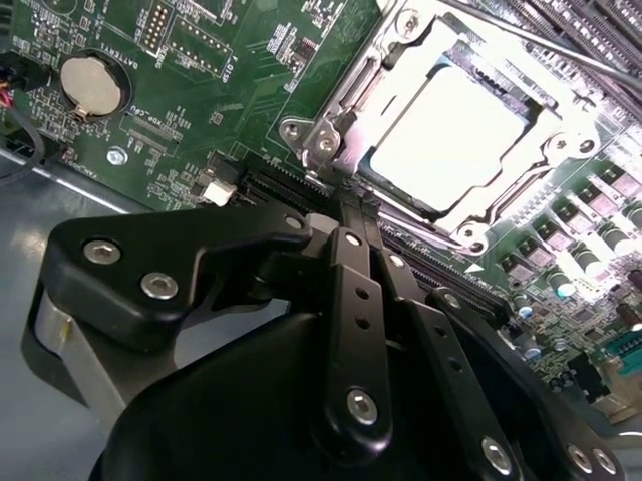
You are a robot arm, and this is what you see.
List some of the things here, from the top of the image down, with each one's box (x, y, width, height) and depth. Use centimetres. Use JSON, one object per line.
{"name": "green motherboard", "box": [12, 0, 630, 381], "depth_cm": 13.8}
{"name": "silver CPU processor", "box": [280, 0, 321, 255], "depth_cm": 13.4}

